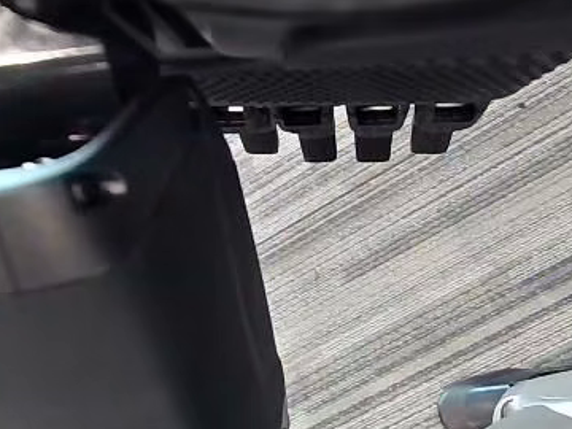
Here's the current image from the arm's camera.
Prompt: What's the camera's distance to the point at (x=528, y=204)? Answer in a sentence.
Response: Looking through the camera, the point at (x=528, y=204) is about 0.542 m away.

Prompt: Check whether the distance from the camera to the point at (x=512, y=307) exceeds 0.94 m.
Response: no

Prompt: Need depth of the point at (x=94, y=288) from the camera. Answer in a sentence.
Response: In camera coordinates, the point at (x=94, y=288) has a depth of 0.045 m.

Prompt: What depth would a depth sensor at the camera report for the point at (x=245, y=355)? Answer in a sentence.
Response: The depth of the point at (x=245, y=355) is 0.069 m.

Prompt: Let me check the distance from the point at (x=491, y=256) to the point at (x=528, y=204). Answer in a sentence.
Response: The distance of the point at (x=491, y=256) from the point at (x=528, y=204) is about 0.075 m.

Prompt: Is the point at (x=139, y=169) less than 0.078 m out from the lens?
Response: yes

